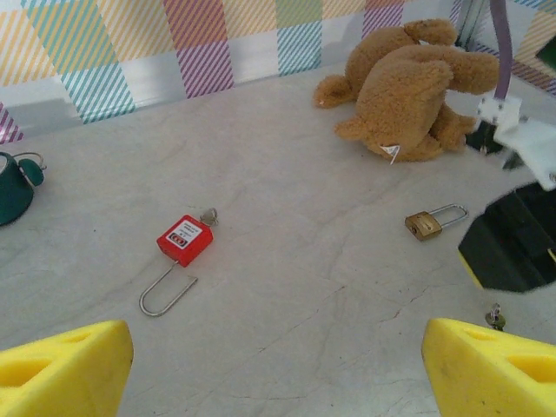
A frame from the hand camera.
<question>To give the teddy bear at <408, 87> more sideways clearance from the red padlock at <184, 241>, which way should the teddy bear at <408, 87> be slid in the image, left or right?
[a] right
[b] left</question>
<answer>[a]</answer>
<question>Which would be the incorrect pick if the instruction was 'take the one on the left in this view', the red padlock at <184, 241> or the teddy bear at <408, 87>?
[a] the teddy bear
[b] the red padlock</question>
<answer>[a]</answer>
